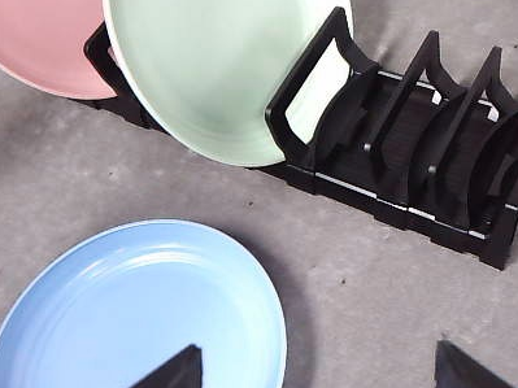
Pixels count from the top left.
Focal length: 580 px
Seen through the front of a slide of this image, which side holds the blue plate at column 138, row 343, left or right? left
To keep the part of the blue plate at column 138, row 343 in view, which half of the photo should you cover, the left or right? right
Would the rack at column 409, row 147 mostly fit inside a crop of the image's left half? no
